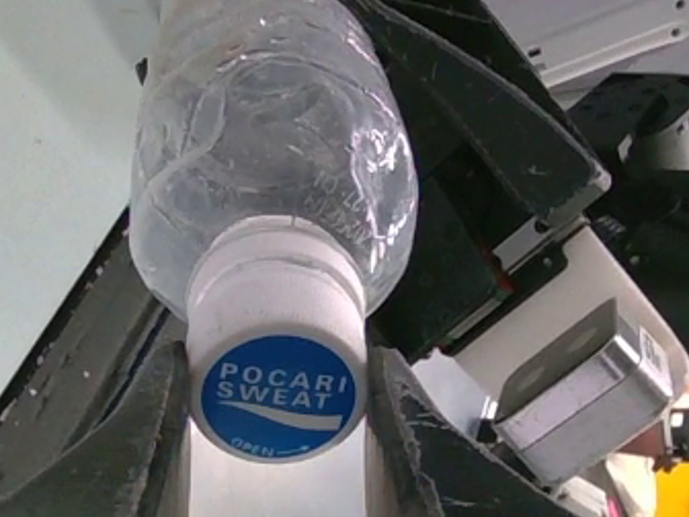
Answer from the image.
Query: What's the depth to the spot at column 353, row 1? Measure in cm. Round it. Just the number.
Result: 26
Query: closer to camera: the spot at column 370, row 234 or the spot at column 610, row 423?
Result: spot at column 370, row 234
Query: Which is farther out, the spot at column 101, row 185 or the spot at column 464, row 204?
Result: spot at column 101, row 185
Query: What's the depth of the spot at column 550, row 204 in this frame? Measure in cm. Round it. Just the number.
Result: 25
